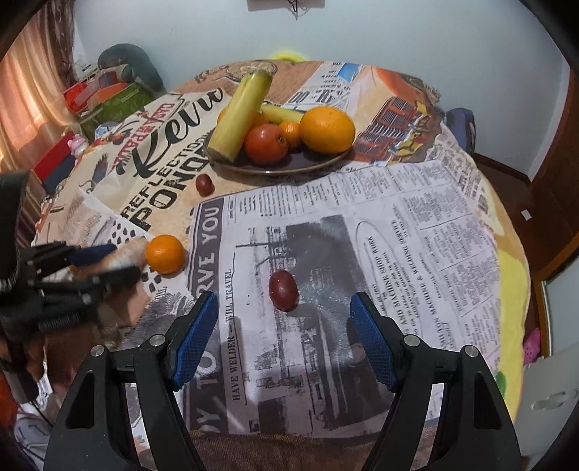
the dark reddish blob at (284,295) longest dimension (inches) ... 1.2
